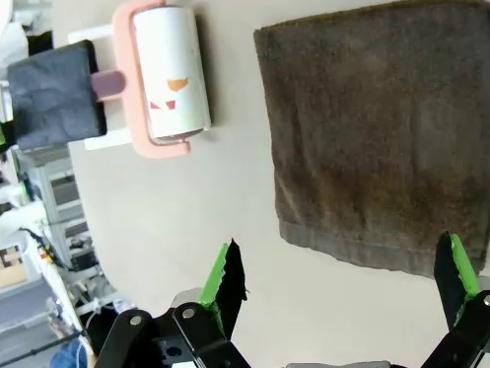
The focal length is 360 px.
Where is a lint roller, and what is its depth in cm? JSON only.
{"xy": [157, 80], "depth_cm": 26.9}
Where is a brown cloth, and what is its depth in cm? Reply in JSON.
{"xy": [383, 93], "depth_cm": 20.0}
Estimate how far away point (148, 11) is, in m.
0.264
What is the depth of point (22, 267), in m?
2.219
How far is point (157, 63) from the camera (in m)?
0.268
